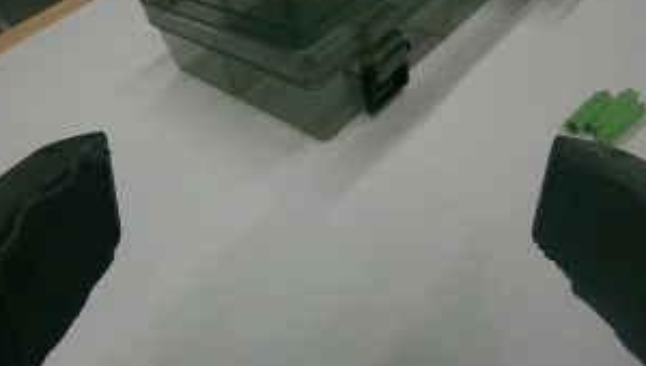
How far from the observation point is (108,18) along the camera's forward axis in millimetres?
353

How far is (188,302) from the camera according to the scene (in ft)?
0.547

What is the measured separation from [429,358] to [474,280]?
30 mm

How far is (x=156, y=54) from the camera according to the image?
0.984 feet

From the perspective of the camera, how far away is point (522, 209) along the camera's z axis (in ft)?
0.561

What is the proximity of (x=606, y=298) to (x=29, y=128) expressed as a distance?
0.967ft

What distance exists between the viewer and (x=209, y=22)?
217 millimetres

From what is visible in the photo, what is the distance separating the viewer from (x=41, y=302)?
0.225ft

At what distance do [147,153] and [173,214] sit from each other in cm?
4.9

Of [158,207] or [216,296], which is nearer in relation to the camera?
[216,296]

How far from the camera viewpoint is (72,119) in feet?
0.867

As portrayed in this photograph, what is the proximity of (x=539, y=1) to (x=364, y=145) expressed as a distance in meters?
0.141

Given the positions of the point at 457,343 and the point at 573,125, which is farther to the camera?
the point at 573,125

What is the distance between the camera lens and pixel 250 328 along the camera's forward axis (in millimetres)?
156

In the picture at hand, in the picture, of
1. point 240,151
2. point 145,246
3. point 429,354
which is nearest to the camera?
point 429,354

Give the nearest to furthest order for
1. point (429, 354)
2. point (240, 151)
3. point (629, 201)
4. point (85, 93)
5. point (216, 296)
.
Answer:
1. point (629, 201)
2. point (429, 354)
3. point (216, 296)
4. point (240, 151)
5. point (85, 93)

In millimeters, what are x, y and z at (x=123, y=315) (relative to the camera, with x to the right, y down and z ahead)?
(-73, 48, 167)

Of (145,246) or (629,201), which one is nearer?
(629,201)

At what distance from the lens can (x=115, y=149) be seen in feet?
0.779

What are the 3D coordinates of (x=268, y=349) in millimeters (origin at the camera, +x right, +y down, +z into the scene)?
(-18, 54, 150)

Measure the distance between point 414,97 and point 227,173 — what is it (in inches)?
3.73

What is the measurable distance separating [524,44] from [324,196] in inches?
5.21

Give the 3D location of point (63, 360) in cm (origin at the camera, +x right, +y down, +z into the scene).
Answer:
(-9.1, 6.2, 15.9)
